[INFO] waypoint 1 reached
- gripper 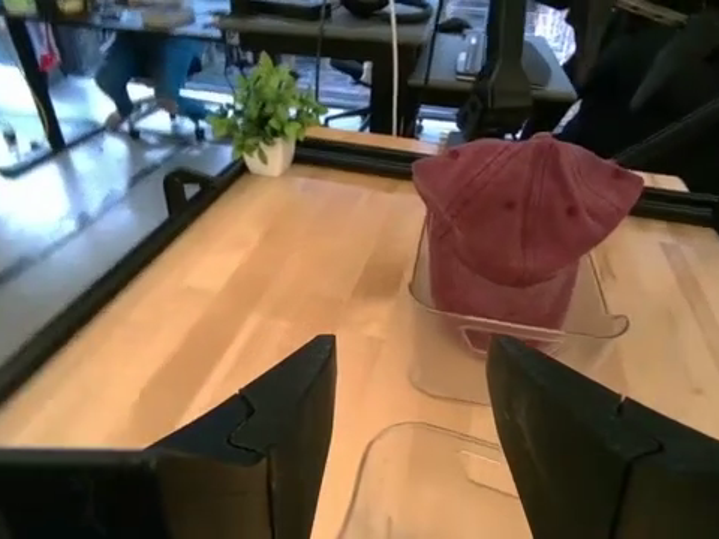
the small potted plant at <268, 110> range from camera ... 0.70 metres.
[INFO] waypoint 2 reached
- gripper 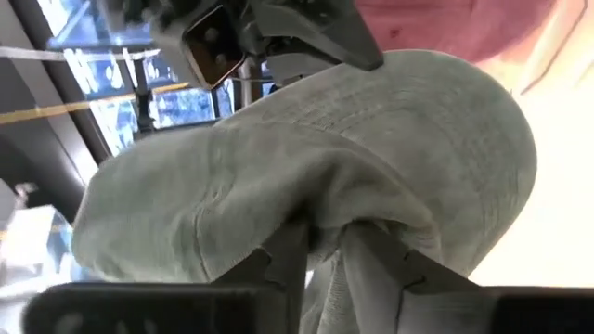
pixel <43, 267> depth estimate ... 2.86 metres.
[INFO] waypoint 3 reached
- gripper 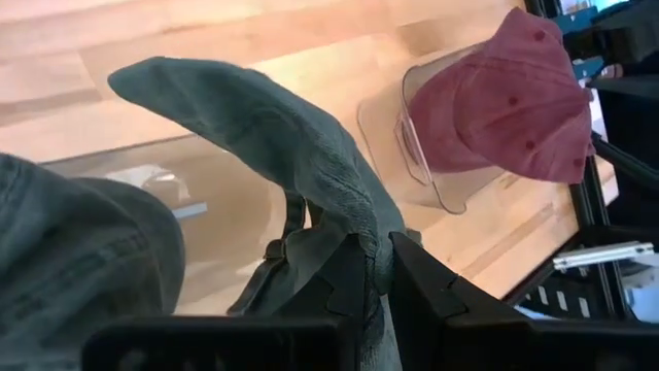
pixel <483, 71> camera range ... 0.36 metres.
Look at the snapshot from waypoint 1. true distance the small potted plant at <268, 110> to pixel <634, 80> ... 0.96 metres.
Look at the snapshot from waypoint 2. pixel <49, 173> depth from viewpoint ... 3.05 metres.
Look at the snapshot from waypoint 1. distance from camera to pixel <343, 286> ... 0.57 metres.
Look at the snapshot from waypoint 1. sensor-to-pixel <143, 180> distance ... 2.56 metres.
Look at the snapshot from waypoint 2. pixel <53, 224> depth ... 3.15 metres.
